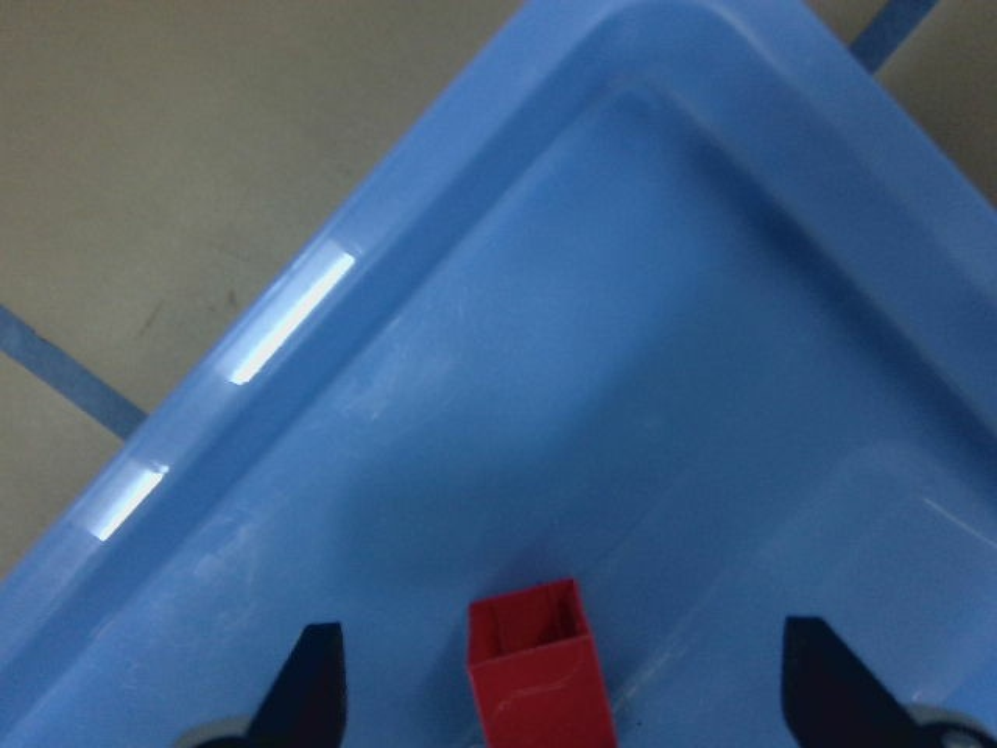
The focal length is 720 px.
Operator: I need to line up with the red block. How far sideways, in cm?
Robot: Left by 0.5 cm
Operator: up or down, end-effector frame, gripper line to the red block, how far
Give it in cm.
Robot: Down by 1.1 cm
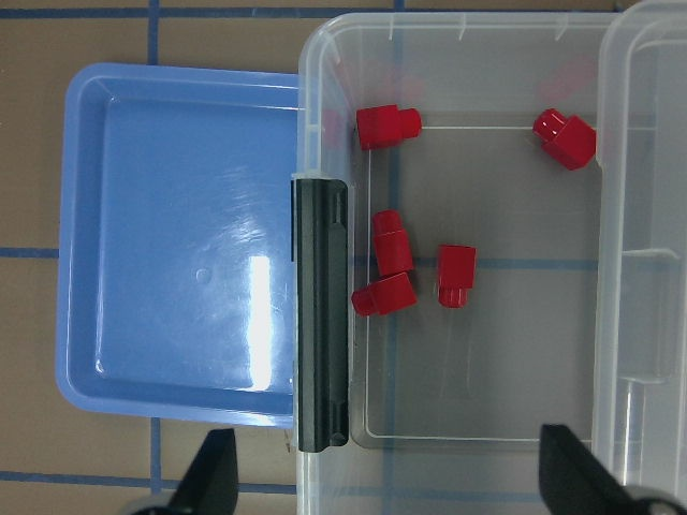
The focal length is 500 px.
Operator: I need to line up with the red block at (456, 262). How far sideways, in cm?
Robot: Right by 8.5 cm
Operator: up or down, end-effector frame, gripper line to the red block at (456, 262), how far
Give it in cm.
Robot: Up by 2.2 cm
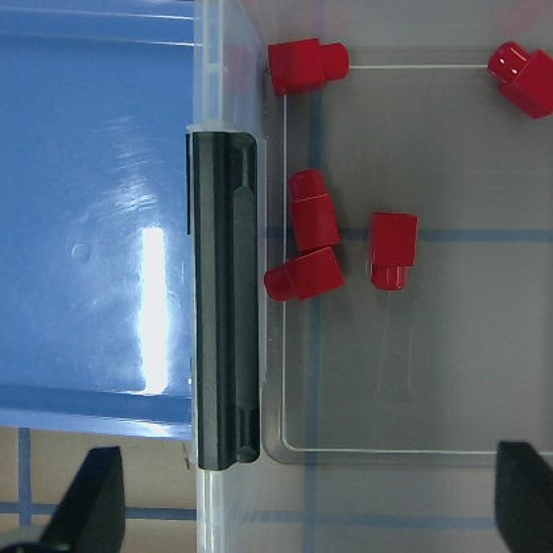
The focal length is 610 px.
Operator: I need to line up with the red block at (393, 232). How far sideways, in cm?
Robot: Right by 8.5 cm
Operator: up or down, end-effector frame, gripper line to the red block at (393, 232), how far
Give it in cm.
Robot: Up by 2.9 cm
